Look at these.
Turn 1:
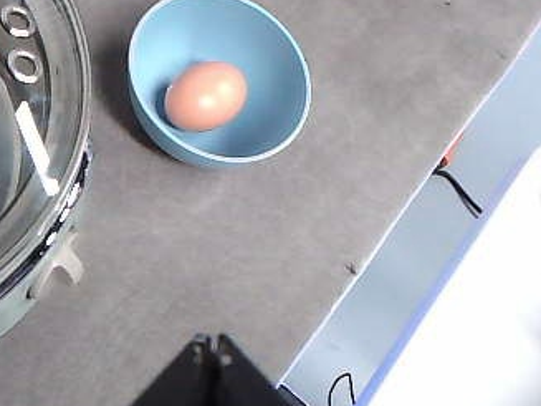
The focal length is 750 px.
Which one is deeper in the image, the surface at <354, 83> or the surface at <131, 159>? The surface at <354, 83> is the farther one.
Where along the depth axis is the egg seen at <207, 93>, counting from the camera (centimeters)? Estimated at 47.7 cm.
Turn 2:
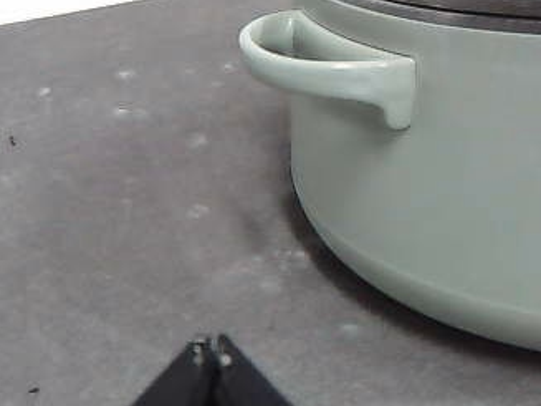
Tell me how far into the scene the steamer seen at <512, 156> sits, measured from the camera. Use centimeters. About 24.0 cm.
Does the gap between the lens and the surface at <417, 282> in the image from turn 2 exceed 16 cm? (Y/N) Y
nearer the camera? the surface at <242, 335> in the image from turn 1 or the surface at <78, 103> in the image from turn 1 The surface at <78, 103> in the image from turn 1, it seems.
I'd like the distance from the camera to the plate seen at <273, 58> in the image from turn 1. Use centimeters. The depth is 50.1 cm.
